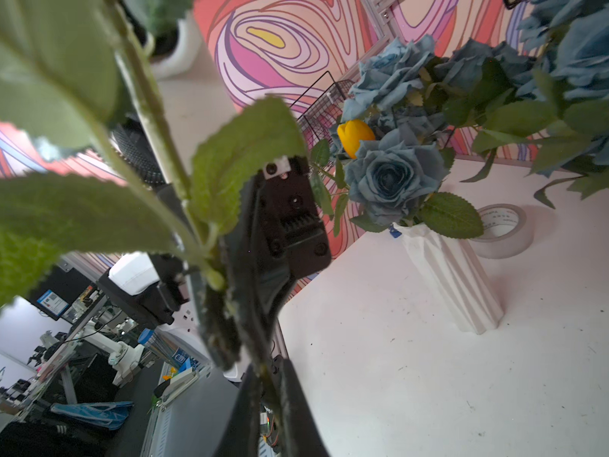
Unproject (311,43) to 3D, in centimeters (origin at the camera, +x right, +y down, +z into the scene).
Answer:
(1.2, -44.8, 67.2)

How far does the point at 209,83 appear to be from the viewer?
0.112 m

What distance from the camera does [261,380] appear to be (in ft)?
0.262

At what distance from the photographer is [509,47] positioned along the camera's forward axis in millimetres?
252

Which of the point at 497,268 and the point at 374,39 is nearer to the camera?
the point at 497,268

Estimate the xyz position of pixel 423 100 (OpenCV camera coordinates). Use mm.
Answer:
(123, -126, 288)

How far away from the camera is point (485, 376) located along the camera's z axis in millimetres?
429

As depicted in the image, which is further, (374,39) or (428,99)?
(374,39)

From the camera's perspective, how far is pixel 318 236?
0.137 metres

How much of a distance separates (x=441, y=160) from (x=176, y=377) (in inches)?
37.65

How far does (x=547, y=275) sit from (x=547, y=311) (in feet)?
0.209

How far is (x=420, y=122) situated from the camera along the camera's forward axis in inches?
11.36

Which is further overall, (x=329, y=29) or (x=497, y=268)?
(x=329, y=29)

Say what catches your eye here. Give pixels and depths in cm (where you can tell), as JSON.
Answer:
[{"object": "orange tulip", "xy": [354, 137], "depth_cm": 28.9}, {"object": "white vase", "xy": [453, 277], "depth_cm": 41.8}, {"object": "tape roll", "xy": [504, 230]}]

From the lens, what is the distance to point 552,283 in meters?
0.468

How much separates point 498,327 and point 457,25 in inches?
22.70

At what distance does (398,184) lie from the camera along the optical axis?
268 mm

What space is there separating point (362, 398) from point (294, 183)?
50.4 cm
